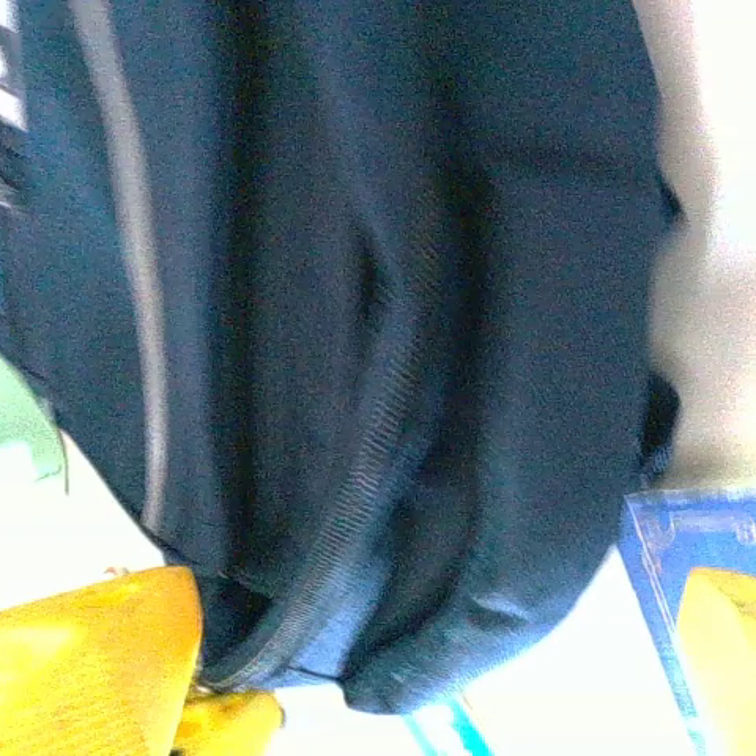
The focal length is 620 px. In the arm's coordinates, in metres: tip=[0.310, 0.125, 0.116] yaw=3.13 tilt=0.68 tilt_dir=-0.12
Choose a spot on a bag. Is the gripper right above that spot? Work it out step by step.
Bag: at (400, 402)
Spot straight below the gripper: (580, 475)
Error right in the picture: about -0.031 m
Error up in the picture: about 0.014 m
Picture right, in the arm's axes = (cos(yaw), sin(yaw)) = (cos(3.13), sin(3.13)) = (-1.000, 0.012)
Picture up, in the arm's axes = (-sin(yaw), cos(yaw)) = (-0.012, -1.000)
Move = error right * picture right + error up * picture up = -0.031 * (-1.000, 0.012) + 0.014 * (-0.012, -1.000) = (0.031, -0.014) m
New position = tip + move = (0.310, 0.125) + (0.031, -0.014) = (0.341, 0.111) m
Length of the move = sqrt(0.031^2 + (-0.014)^2) = 0.034 m
Lined up (within 0.02 m)? 0.034 >= 0.02, so no
